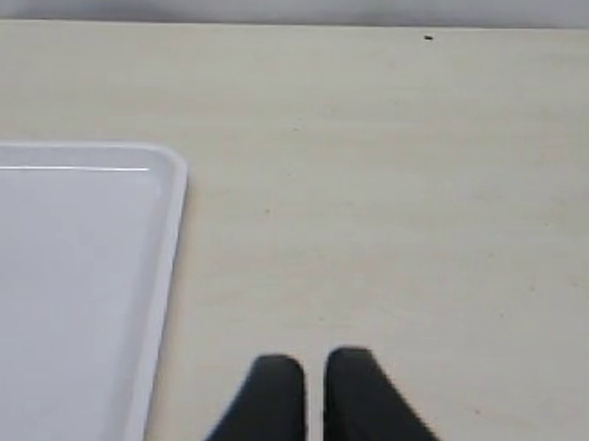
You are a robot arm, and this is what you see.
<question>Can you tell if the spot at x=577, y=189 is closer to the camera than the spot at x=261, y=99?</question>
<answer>Yes</answer>
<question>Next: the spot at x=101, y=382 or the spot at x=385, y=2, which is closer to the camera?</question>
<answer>The spot at x=101, y=382</answer>
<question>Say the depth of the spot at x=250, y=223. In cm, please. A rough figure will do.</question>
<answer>47 cm</answer>
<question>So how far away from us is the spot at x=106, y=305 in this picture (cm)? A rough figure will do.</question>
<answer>41 cm</answer>
